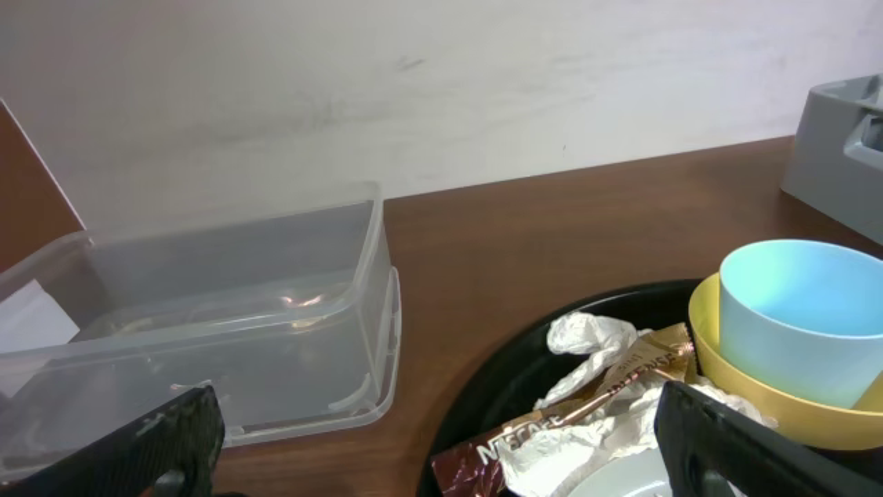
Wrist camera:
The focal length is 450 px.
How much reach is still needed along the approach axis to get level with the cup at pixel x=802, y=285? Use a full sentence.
The cup at pixel x=802, y=285 lies ahead of the gripper tips, along the gripper axis, by 0.145 m.
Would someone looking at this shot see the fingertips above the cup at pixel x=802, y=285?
No.
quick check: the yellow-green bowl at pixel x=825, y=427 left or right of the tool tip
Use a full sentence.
The lateral correction needed for the yellow-green bowl is to the right.
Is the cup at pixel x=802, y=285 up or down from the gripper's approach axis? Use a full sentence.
To aim directly at the cup at pixel x=802, y=285, the end effector must shift, in its own frame, down.
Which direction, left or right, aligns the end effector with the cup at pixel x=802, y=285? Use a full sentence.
With the gripper as reference, the cup at pixel x=802, y=285 sits to the right.
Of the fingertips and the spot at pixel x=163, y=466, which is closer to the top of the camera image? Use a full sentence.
The fingertips are closer to the top edge than the spot at pixel x=163, y=466.
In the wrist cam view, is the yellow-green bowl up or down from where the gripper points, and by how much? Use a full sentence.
The gripper's vertical error to the yellow-green bowl, expressed in its own frame, is 0.098 m down.
